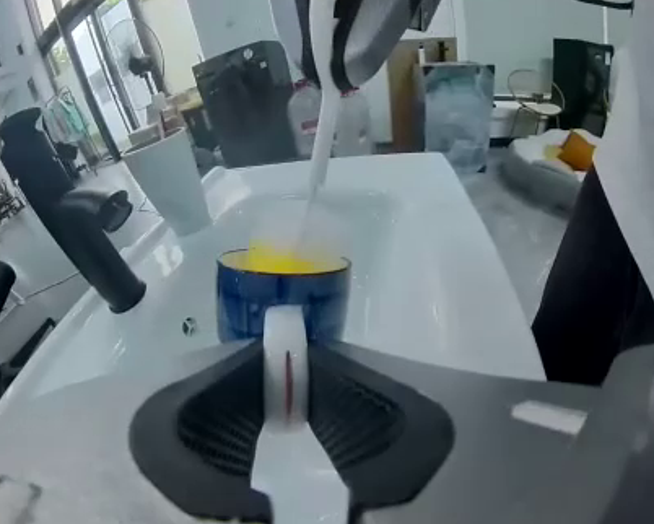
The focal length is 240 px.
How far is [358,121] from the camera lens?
5.034 feet

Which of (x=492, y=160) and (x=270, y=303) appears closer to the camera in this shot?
(x=270, y=303)

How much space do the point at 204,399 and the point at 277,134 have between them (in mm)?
1814

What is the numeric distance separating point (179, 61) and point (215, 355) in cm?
325.7

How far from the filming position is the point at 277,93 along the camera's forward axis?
136.5 cm

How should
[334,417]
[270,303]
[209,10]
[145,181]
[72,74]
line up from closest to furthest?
[334,417] < [270,303] < [145,181] < [209,10] < [72,74]

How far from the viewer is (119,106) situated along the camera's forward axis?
224.6cm

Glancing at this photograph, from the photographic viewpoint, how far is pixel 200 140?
2005 millimetres

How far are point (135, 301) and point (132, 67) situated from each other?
92.66 inches

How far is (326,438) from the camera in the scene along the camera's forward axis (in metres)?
0.093

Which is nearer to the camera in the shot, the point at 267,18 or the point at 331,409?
the point at 331,409

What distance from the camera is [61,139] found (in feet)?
7.082

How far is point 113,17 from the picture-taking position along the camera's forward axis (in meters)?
1.354

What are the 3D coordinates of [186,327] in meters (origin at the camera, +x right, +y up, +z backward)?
(-0.121, -0.063, -0.195)

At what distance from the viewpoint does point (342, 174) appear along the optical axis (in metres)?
0.348

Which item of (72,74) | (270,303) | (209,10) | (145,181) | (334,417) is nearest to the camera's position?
(334,417)

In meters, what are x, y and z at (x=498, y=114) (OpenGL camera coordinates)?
(1.525, 1.164, -1.713)

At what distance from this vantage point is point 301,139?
1649 millimetres

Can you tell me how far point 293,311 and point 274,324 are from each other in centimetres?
1.1

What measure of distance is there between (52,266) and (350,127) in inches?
90.21

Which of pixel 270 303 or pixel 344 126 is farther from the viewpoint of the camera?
pixel 344 126

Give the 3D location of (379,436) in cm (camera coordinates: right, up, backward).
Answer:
(1.7, -5.2, -6.8)

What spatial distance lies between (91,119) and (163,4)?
2.293 metres
